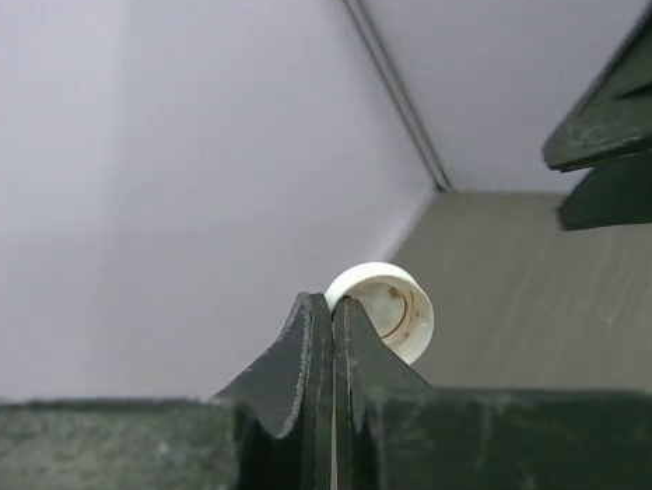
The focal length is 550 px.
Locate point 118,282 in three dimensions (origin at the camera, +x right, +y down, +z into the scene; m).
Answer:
(-0.270, 0.048, 0.722)

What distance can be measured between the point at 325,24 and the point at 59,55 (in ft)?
1.427

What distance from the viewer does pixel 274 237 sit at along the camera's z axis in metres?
0.879

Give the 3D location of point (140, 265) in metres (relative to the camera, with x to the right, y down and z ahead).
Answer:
(-0.247, 0.027, 0.740)

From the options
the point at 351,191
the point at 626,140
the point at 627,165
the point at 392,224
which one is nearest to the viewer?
the point at 626,140

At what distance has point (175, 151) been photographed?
2.495 feet

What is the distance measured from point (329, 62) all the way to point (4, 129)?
51.0 cm

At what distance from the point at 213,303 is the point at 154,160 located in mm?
221

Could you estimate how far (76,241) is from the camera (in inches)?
26.92

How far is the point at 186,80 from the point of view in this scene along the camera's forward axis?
0.764m

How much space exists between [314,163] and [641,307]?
1.740ft

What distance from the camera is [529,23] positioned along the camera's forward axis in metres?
0.777

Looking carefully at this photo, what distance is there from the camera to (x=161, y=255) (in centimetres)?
75.8

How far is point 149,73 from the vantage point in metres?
0.730

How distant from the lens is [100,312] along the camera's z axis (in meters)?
0.708

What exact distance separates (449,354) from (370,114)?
46.4 cm

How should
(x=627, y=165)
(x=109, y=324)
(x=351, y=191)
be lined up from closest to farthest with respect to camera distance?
(x=627, y=165), (x=109, y=324), (x=351, y=191)

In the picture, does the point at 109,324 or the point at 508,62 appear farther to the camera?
the point at 508,62

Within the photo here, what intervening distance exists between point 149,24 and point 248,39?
15.4 cm

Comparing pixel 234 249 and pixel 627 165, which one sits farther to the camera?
pixel 234 249

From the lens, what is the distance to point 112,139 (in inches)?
27.74

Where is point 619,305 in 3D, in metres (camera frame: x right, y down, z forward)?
(0.377, 0.078, 0.692)

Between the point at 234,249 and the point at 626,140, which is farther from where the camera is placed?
the point at 234,249
